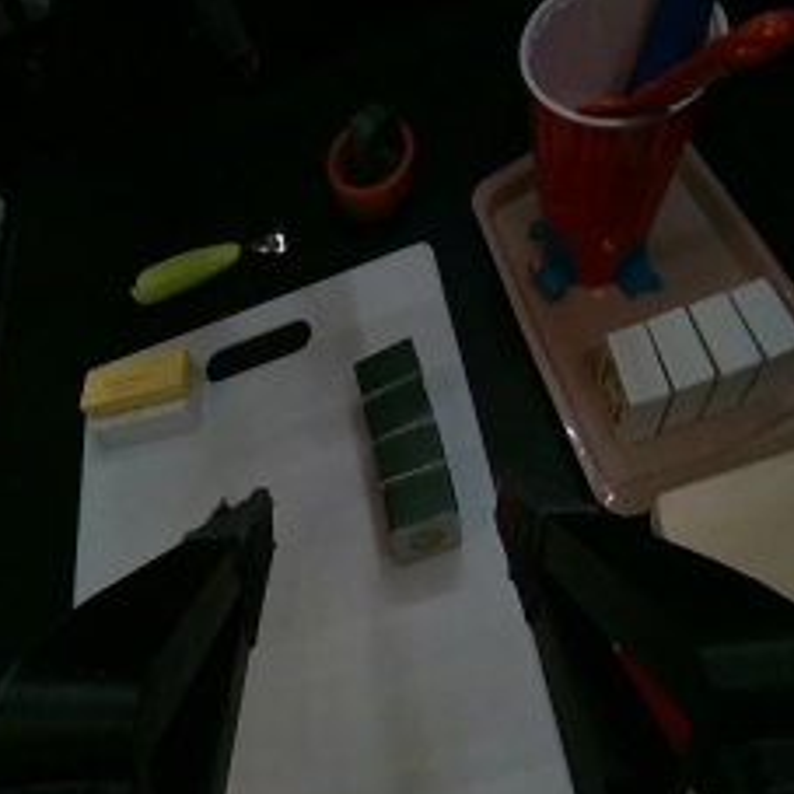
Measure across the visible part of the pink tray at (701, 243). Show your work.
Actual size: about 14.8 cm
Edge pixels: (533, 356), (771, 255)
Size in pixels = sqrt((771 - 533)^2 + (356 - 255)^2) = 259 px
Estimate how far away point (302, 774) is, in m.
0.28
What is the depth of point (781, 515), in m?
0.19
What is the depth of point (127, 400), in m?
0.36
